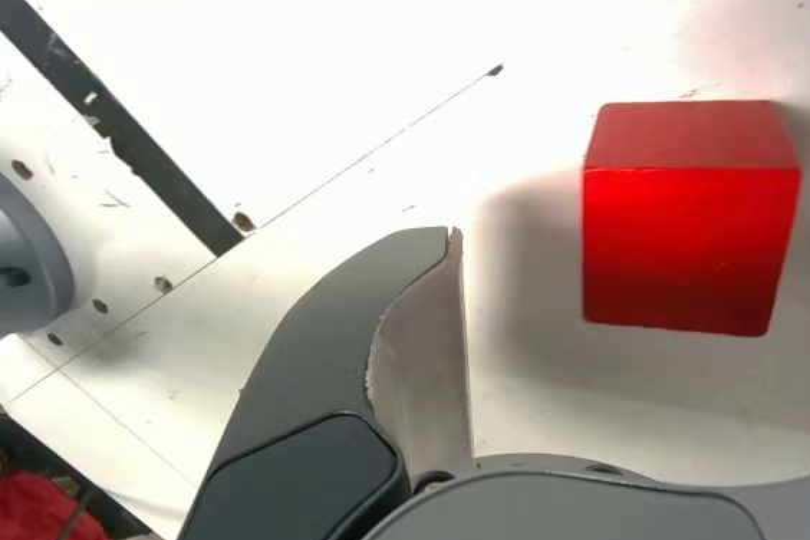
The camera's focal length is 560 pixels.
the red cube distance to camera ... 10.3 cm
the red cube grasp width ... 3.7 cm
